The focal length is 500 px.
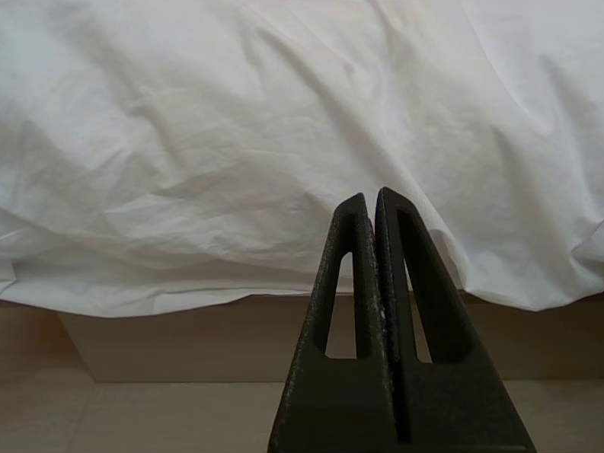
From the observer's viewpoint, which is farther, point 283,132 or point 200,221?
point 200,221

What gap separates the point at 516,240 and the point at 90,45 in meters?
0.43

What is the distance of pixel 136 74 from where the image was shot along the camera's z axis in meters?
0.45

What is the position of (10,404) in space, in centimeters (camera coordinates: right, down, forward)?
(-49.8, 30.5, 86.8)

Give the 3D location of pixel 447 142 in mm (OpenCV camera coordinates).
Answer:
(126, -73, 426)

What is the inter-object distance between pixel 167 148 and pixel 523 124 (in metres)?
0.31

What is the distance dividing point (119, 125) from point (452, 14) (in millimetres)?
324

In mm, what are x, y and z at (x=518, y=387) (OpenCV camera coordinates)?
(367, 273, 821)

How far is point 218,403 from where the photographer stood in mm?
840

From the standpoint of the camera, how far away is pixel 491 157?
42.3 cm

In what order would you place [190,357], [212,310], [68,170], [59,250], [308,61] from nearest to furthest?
[308,61]
[68,170]
[59,250]
[212,310]
[190,357]

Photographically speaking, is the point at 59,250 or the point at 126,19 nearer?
the point at 126,19

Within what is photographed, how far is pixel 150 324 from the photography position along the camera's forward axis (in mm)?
773

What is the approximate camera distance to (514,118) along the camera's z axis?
410 mm

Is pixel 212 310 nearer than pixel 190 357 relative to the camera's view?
Yes

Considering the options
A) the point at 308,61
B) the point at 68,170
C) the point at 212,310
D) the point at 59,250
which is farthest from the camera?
the point at 212,310

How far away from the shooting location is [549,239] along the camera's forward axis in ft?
1.44

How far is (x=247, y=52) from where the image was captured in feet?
1.44

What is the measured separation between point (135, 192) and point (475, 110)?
318mm

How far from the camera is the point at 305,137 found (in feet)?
1.43

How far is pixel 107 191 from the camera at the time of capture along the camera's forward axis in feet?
1.55

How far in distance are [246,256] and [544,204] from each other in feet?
0.94

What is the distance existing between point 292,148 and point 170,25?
15.6cm
